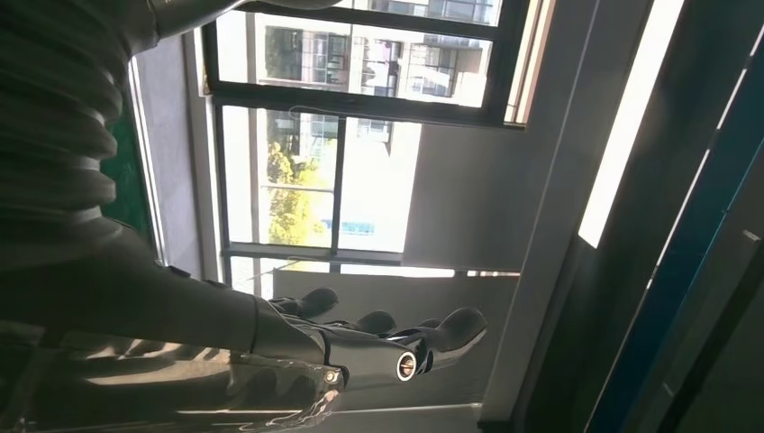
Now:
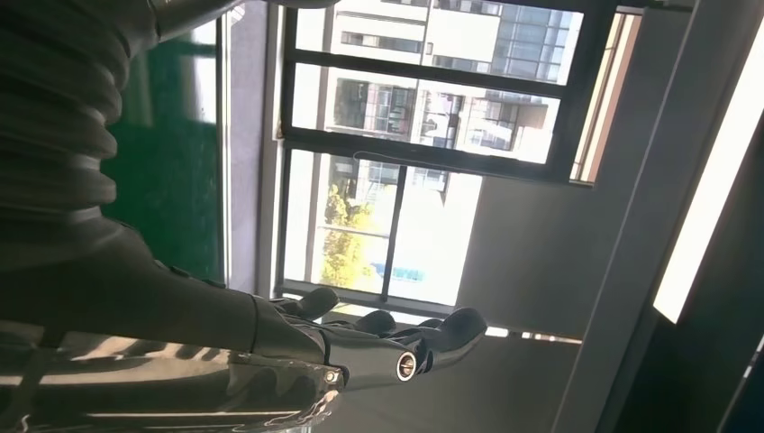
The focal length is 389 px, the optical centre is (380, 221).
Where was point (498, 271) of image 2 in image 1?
[442, 216]
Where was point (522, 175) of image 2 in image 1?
[461, 121]
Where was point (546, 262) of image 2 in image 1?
[486, 204]
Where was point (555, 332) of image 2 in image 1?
[498, 268]
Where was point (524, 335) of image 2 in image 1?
[470, 273]
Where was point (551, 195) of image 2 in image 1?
[488, 139]
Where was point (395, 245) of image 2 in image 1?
[341, 199]
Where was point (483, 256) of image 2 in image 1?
[427, 203]
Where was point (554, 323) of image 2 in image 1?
[496, 261]
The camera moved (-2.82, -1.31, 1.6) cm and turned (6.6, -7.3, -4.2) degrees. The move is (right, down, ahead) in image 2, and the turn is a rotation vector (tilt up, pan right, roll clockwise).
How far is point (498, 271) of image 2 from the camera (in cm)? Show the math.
In image 1: (442, 216)
Lens distortion: small
With the camera's turn undone = (442, 216) rotated by (-6.6, 7.3, 4.2) degrees = (493, 268)
Shift in x = 493 − 498 = -5 px, too small to triangulate
Estimated depth ≈ 257.4 cm
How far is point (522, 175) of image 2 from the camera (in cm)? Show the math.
In image 1: (461, 121)
Lens distortion: small
With the camera's turn undone = (461, 121) rotated by (-6.6, 7.3, 4.2) degrees = (518, 173)
Shift in x = 518 − 522 = -4 px, too small to triangulate
Estimated depth ≈ 241.3 cm
